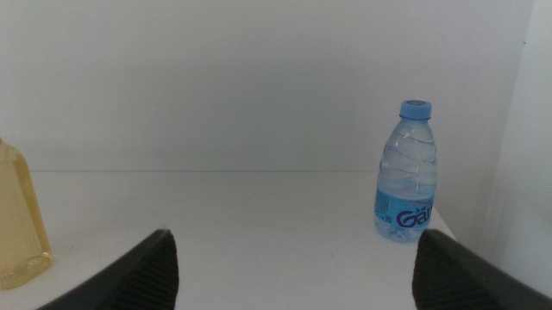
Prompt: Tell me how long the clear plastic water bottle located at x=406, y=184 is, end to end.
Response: ~164 millimetres

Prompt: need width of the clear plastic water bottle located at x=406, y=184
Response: ~63 millimetres

